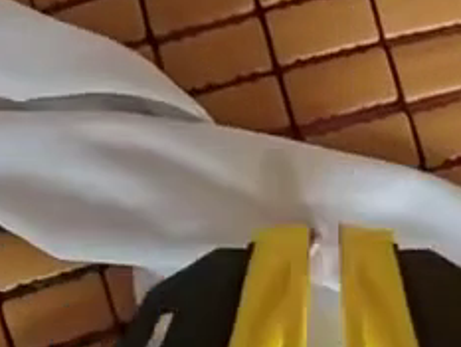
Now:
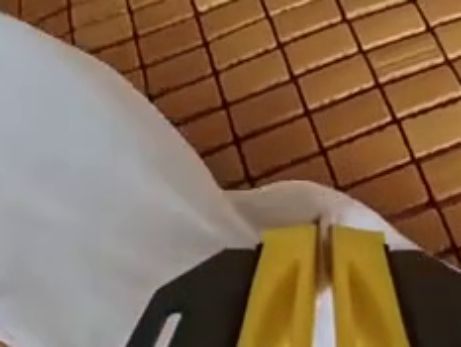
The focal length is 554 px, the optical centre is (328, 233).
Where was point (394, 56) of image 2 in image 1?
out of view
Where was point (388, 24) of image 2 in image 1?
out of view
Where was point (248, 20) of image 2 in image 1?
out of view
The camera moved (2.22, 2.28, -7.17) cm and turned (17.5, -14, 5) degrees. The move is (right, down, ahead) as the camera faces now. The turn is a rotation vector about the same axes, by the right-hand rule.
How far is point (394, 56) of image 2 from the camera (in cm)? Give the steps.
In image 1: out of view, so can't triangulate
Depth by eye ≈ 28.3 cm
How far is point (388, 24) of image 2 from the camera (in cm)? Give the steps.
In image 1: out of view, so can't triangulate
Depth by eye ≈ 28.9 cm
